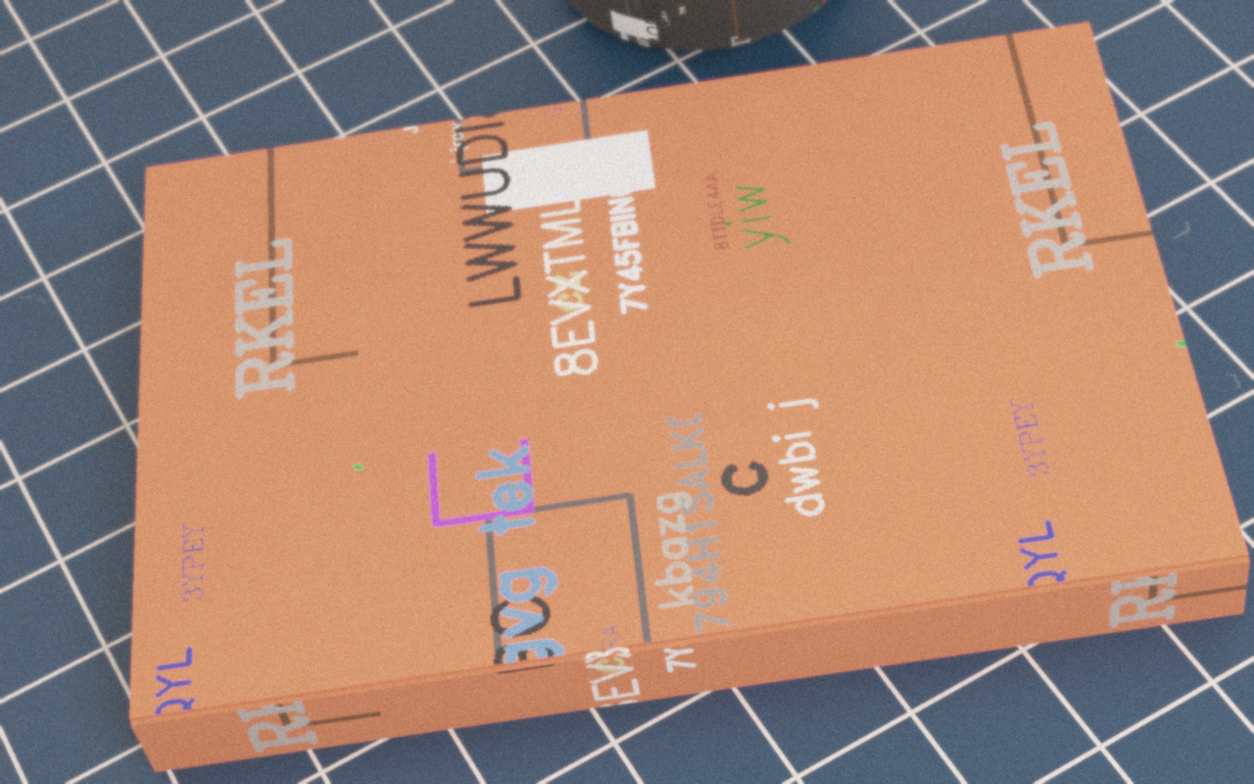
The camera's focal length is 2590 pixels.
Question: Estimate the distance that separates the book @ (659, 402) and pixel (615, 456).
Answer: 16 millimeters

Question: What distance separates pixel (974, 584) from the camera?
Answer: 492 millimeters

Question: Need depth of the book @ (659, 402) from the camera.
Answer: 528 millimeters

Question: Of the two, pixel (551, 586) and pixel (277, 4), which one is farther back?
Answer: pixel (277, 4)

